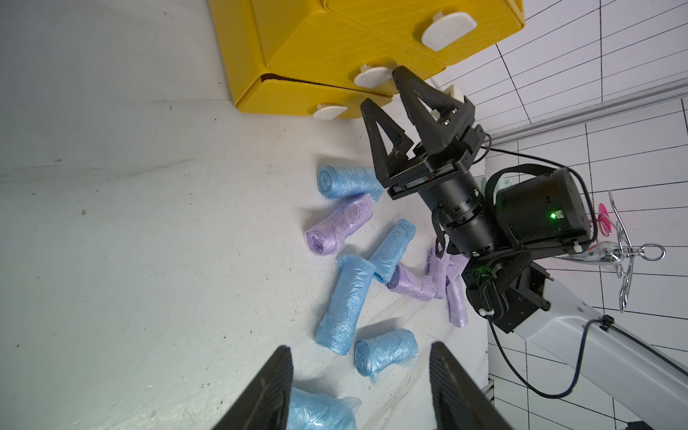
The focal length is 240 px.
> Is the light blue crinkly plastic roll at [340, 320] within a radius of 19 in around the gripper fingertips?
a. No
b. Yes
b.
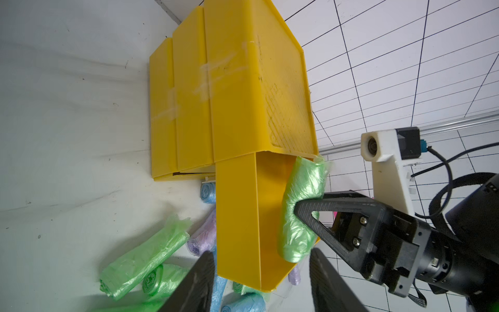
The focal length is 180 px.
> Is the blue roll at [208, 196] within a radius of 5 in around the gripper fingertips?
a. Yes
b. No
b.
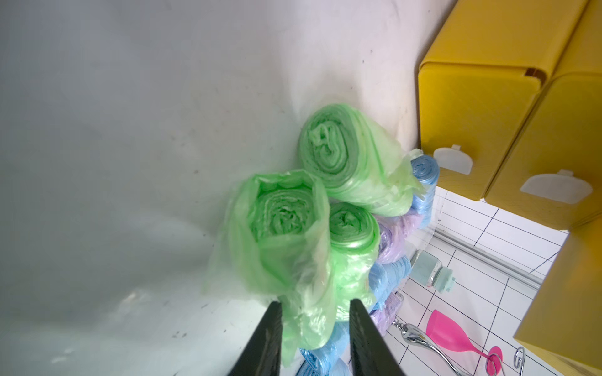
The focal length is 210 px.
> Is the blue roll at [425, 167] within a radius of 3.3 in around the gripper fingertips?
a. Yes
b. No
b.
